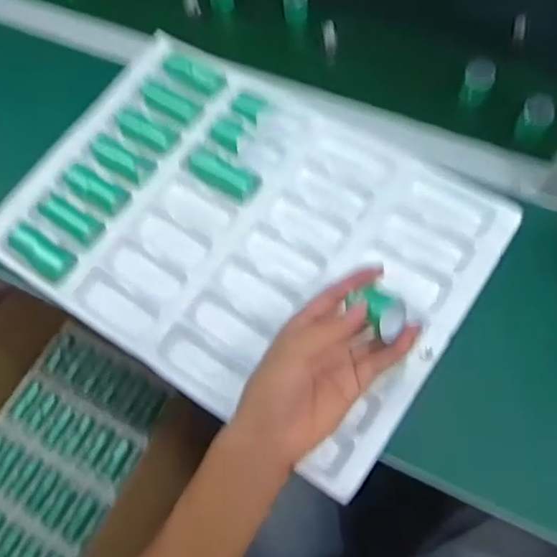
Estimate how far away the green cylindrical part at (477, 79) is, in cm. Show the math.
Edge pixels: (483, 57), (473, 107)
True span ≈ 5.5 cm
Span in pixels = √((483 − 473)² + (107 − 57)²) = 51 px
Focal length ≈ 560 px
Distance = focal length × true span / span in pixels = 560 × 5.5 / 51 = 60.4 cm
